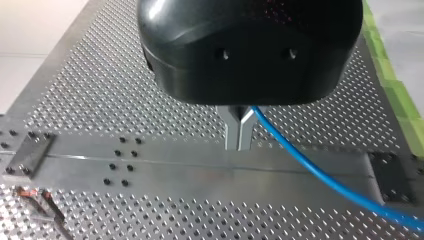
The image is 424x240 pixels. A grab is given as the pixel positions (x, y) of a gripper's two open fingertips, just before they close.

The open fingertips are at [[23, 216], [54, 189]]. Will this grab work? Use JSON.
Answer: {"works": true}

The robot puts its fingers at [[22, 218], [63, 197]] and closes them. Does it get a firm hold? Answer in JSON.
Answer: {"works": true}

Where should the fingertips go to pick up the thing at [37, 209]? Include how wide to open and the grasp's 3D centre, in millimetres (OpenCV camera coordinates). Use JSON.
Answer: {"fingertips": [[5, 205], [77, 204]], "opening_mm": 77, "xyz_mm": [-188, 81, 328]}

